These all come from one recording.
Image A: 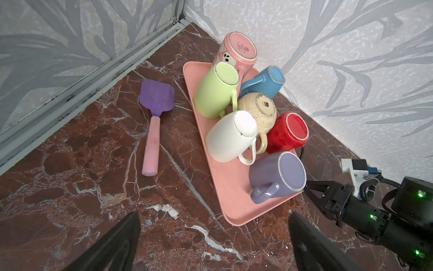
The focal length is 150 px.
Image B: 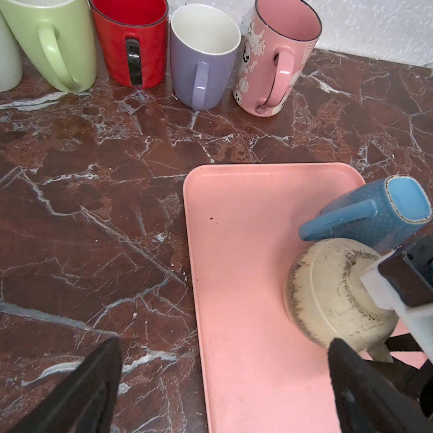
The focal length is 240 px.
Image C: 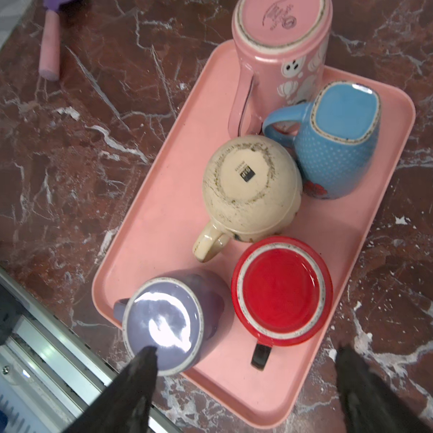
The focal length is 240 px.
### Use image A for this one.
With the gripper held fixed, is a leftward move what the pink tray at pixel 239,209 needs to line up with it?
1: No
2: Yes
2

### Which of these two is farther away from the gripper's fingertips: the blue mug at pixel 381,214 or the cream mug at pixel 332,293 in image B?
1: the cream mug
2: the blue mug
2

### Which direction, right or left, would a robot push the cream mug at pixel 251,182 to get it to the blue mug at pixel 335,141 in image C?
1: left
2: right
2

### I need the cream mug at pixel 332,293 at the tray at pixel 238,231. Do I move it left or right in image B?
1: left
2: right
1

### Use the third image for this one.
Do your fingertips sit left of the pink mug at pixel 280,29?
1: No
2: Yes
2

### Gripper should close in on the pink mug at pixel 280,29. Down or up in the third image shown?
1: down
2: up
2

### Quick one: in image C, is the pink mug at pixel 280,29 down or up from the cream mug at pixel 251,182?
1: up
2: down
1

